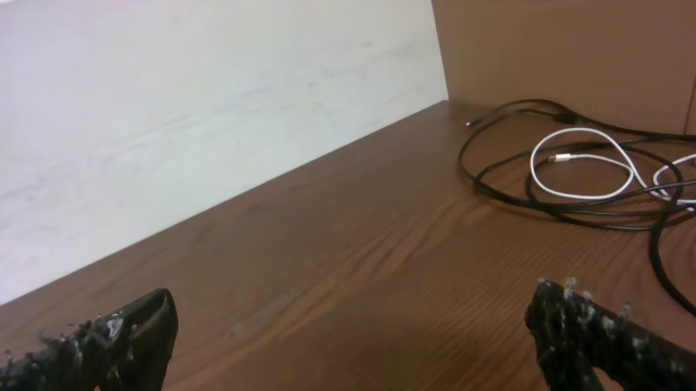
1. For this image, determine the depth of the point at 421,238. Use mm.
390
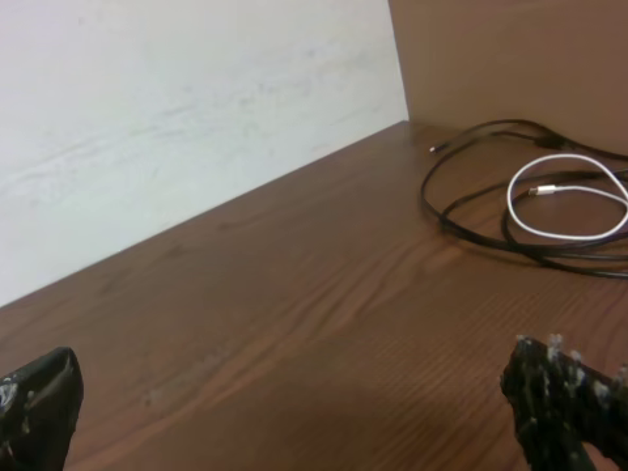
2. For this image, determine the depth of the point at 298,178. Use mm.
663
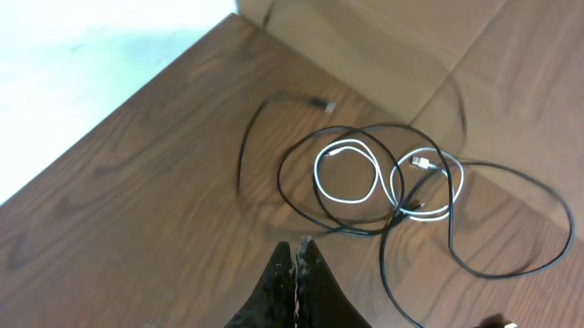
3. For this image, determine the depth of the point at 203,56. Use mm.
556
